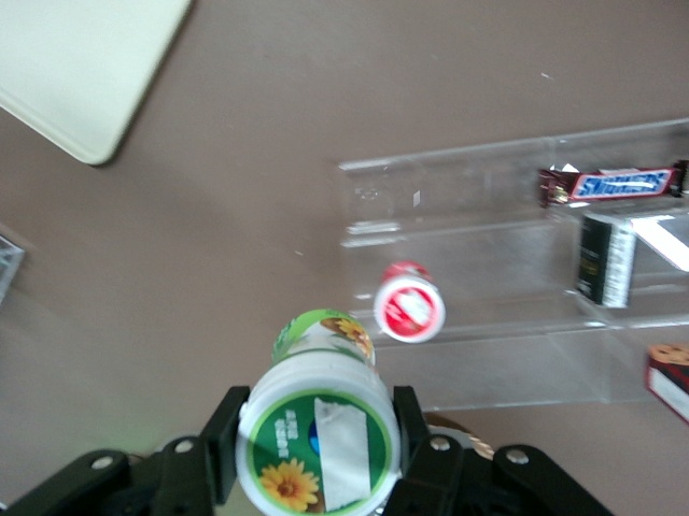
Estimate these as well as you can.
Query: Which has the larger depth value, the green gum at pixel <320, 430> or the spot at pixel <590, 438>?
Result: The spot at pixel <590, 438>.
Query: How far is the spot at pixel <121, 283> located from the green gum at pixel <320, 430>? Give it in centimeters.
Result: 52.4 cm.
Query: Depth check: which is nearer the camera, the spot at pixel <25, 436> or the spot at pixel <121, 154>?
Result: The spot at pixel <121, 154>.
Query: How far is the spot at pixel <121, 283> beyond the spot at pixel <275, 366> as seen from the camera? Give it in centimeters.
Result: 41.3 cm.
